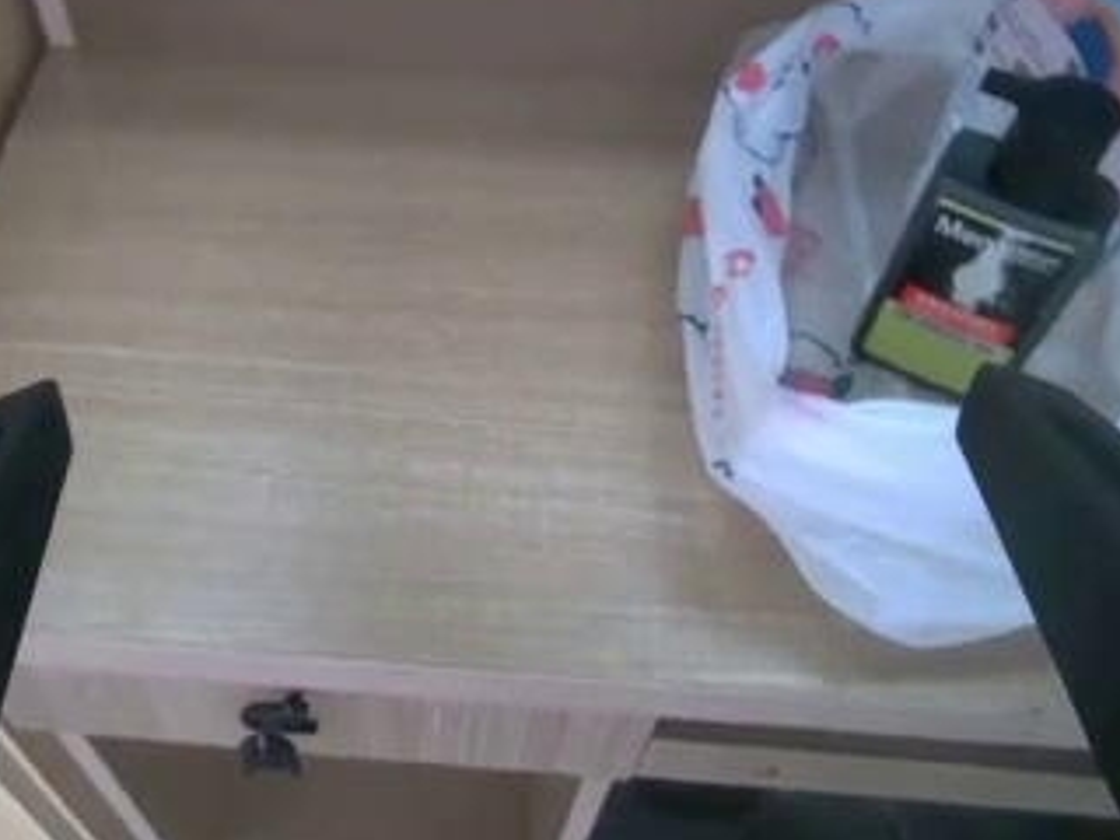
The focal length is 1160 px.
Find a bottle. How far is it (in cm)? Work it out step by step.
Pixel: (1013, 218)
Opposite edges: (926, 193), (1086, 272)
Apparent span = sqrt((1086 - 926)^2 + (272 - 193)^2) = 178 px
Real span: about 6.2 cm
Depth = focal length * real span / apparent span = 1160 * 6.2 / 178 = 40.4 cm
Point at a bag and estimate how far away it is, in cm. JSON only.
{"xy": [841, 106], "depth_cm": 56.6}
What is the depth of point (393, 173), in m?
0.549
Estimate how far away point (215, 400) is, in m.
0.473
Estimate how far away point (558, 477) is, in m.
0.456
